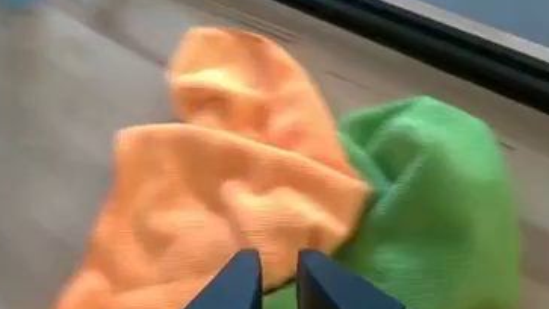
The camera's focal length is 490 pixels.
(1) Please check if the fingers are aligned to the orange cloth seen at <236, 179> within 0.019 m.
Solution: No
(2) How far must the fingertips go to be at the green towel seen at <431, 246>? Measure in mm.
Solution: The fingertips are 155 mm from the green towel seen at <431, 246>.
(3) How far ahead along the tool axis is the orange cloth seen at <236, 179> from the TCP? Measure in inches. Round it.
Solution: The orange cloth seen at <236, 179> is 7 in ahead.
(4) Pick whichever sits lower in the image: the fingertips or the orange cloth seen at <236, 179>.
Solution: The fingertips are lower in the image.
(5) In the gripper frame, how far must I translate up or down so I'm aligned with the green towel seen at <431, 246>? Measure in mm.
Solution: The up/down offset of the green towel seen at <431, 246> from the tool axis, in the tool frame, is 55 mm down.
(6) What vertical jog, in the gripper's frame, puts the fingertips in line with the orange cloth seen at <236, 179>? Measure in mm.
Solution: The up/down offset of the orange cloth seen at <236, 179> from the tool axis, in gripper coordinates, is 45 mm down.
